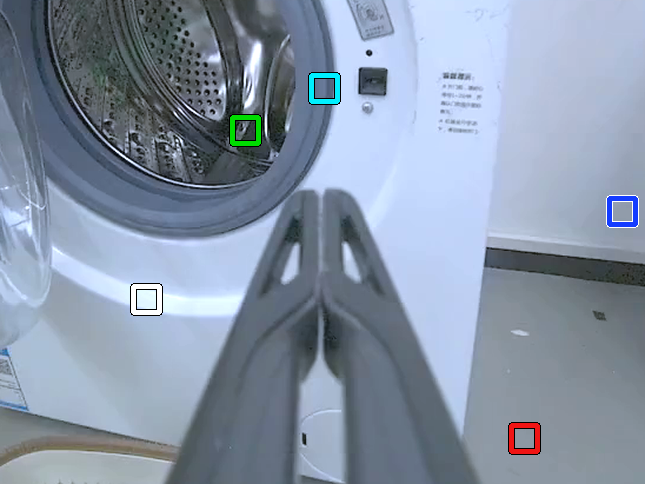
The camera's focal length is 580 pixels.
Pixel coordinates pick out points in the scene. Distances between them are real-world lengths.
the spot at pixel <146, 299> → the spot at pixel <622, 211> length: 29.4 inches
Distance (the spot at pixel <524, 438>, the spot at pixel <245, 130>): 22.7 inches
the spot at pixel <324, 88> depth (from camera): 17.7 inches
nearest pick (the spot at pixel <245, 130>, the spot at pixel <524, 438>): The spot at pixel <524, 438>
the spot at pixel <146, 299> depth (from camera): 23.7 inches
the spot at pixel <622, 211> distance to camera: 36.8 inches
